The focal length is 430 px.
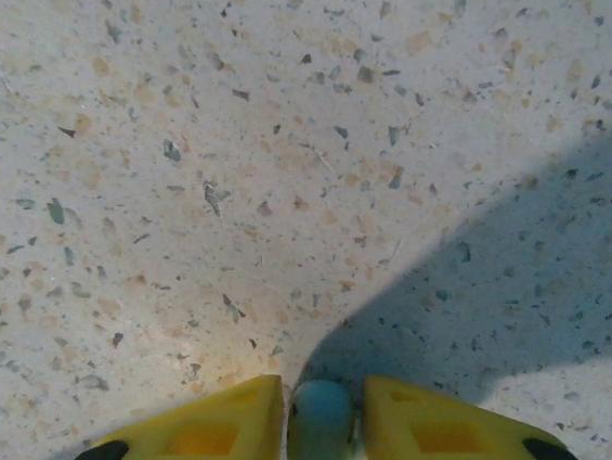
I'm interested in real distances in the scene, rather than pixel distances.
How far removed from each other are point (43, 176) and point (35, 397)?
5.0cm

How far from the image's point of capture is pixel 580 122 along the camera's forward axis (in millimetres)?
85

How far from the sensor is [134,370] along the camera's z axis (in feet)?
0.307

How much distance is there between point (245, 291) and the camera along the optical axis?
3.56 inches

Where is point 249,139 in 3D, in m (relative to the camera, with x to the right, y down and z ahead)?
(-0.011, -0.018, 0.084)

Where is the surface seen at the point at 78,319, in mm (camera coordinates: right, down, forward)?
(-49, 19, 91)

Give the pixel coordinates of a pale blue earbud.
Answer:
(320, 412)

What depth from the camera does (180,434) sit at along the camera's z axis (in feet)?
0.218

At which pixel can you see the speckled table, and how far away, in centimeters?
[185, 138], 8.4 centimeters

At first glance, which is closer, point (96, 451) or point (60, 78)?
point (96, 451)

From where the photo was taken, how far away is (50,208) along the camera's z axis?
0.282 ft

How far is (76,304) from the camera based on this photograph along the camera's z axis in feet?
0.295

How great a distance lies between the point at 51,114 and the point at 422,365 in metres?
0.093

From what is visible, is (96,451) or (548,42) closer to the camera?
(96,451)

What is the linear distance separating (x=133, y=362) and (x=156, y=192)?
0.038 m

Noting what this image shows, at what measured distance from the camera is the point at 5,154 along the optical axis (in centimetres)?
8.4

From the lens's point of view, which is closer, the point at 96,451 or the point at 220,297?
the point at 96,451

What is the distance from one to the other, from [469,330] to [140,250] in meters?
0.073

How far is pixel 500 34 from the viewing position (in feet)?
0.266
